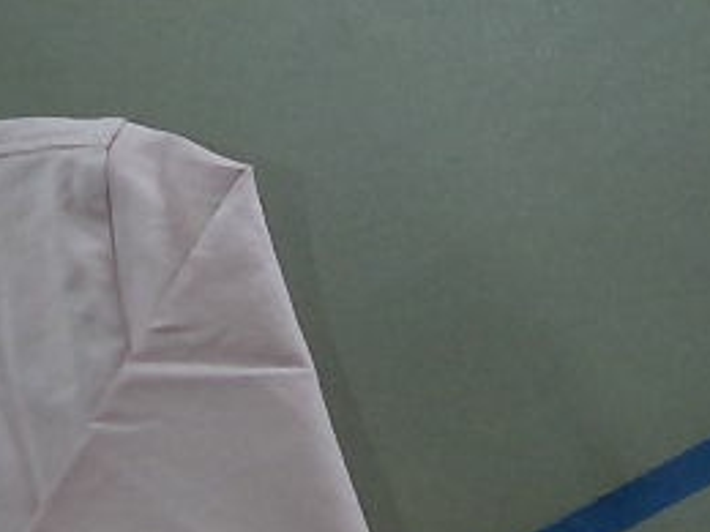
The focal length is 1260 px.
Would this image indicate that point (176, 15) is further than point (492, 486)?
Yes

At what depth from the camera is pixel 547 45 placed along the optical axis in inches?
13.94

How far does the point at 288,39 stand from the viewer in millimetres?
368

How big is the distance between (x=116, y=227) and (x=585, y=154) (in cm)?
13.4

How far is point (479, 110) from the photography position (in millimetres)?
354

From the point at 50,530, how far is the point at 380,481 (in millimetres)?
89

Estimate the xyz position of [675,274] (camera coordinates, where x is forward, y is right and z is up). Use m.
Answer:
(0.337, 0.085, -0.002)

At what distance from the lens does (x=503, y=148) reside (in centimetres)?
35.1

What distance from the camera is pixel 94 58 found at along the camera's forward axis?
377mm

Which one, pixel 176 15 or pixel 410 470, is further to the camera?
pixel 176 15

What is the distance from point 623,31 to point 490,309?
8.7cm

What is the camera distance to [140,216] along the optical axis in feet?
1.18

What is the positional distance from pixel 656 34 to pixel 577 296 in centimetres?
7.7

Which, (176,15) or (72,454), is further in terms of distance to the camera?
(176,15)

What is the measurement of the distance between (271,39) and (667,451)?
16.0cm

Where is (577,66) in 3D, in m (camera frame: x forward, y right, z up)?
(0.352, 0.062, 0.056)

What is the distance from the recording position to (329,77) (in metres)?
0.36

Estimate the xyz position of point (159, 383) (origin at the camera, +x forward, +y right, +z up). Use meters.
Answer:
(0.349, -0.054, -0.032)

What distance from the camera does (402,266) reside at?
1.148 feet

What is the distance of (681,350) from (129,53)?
0.18 m

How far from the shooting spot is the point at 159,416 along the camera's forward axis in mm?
347
